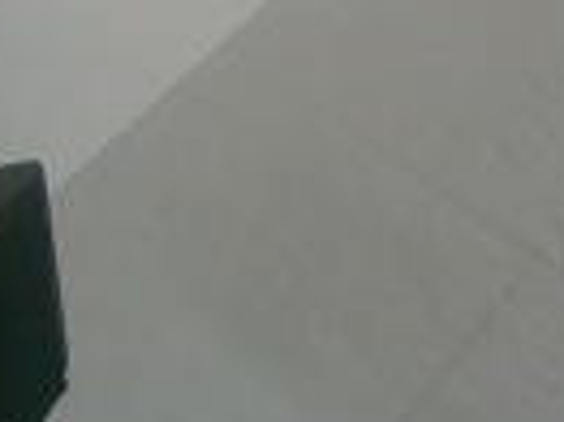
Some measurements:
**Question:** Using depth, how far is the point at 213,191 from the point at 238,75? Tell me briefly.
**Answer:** Looks like 0.033 m.

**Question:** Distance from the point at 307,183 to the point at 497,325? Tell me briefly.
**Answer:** Estimated: 0.054 m.

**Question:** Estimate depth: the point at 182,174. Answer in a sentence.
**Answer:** It's about 0.222 m away.

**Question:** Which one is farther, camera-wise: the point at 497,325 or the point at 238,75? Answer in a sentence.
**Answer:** The point at 238,75 is the farther one.

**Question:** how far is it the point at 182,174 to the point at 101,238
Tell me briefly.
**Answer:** Estimated: 0.023 m.

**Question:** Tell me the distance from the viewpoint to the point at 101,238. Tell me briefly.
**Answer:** Estimated at 0.219 m.

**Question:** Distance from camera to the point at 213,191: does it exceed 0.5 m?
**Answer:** no

